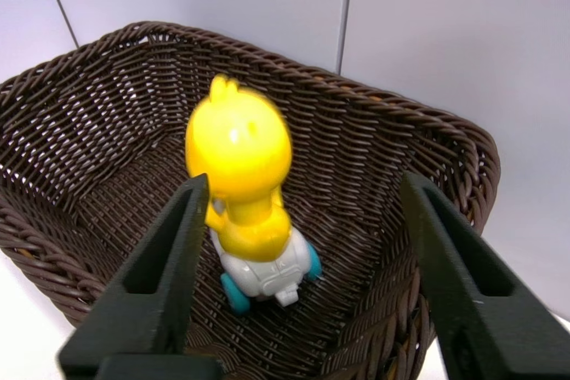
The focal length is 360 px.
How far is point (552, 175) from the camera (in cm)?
18.5
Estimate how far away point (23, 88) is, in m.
0.245
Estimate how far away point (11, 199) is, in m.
0.188
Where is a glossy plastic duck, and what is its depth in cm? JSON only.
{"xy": [239, 143], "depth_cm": 17.0}
